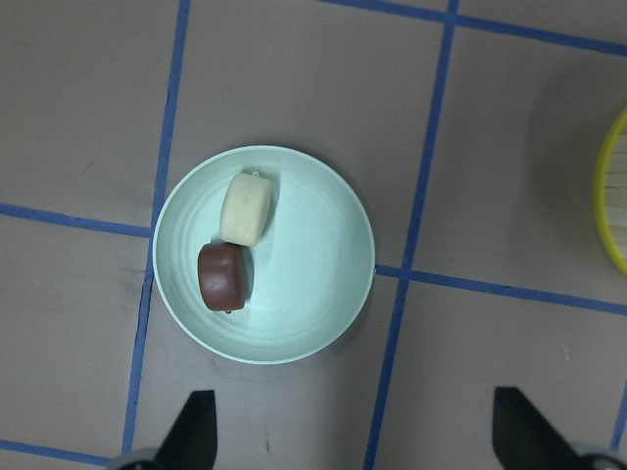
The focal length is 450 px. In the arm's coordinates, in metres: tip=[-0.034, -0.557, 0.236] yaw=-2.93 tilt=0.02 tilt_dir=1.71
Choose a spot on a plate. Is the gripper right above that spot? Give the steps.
Plate: at (310, 263)
Where the gripper would land: (330, 264)
Error right in the picture ≈ -0.019 m
Error up in the picture ≈ 0.001 m
Picture right, in the arm's axes = (cos(yaw), sin(yaw)) = (cos(-2.93), sin(-2.93)) = (-0.978, -0.210)
Picture up, in the arm's axes = (-sin(yaw), cos(yaw)) = (0.210, -0.978)
Move = error right · picture right + error up · picture up = -0.019 · (-0.978, -0.210) + 0.001 · (0.210, -0.978) = (0.019, 0.003) m
Target = tip + move = (-0.034, -0.557) + (0.019, 0.003) = (-0.015, -0.554) m
Length of the move = √(0.019² + 0.003²) = 0.019 m
Lined up (within 0.02 m)? 0.019 < 0.02, so yes
